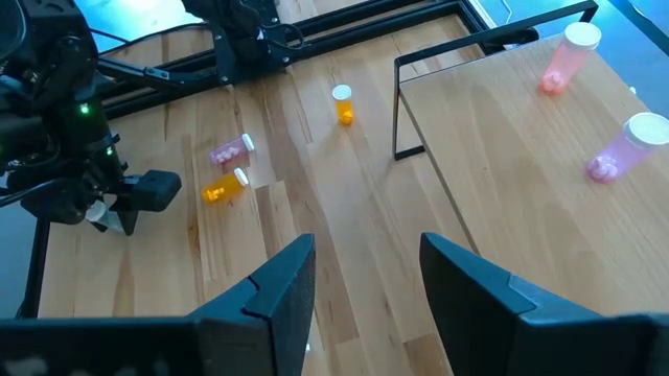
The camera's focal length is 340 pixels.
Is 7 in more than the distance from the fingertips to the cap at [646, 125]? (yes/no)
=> No.
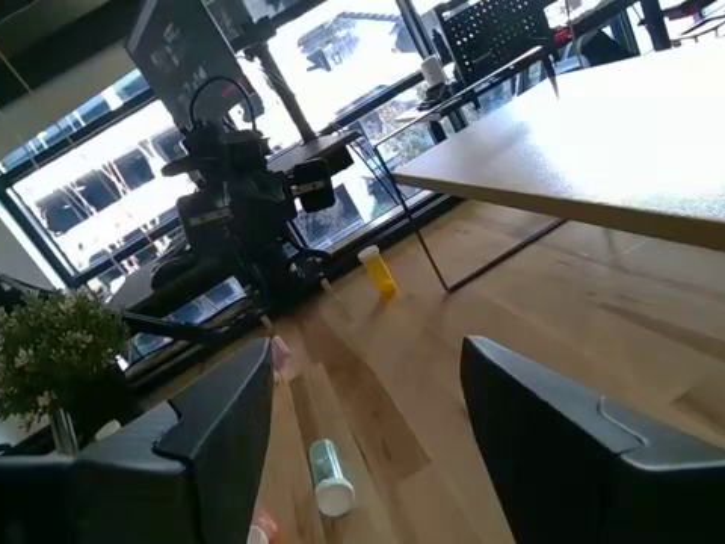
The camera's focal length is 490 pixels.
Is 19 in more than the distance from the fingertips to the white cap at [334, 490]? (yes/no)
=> Yes.
